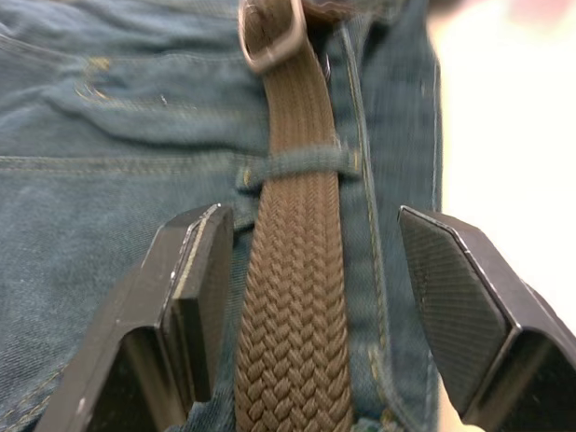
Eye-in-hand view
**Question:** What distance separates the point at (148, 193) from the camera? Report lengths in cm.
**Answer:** 17.5 centimetres

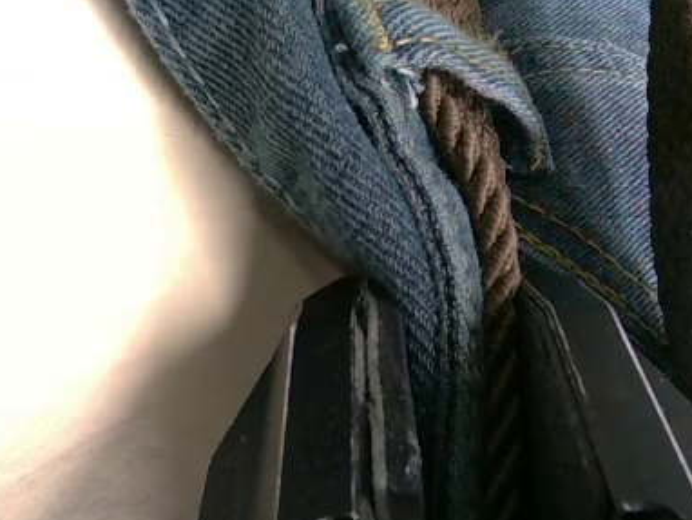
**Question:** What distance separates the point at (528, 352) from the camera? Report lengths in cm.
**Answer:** 7.6 centimetres

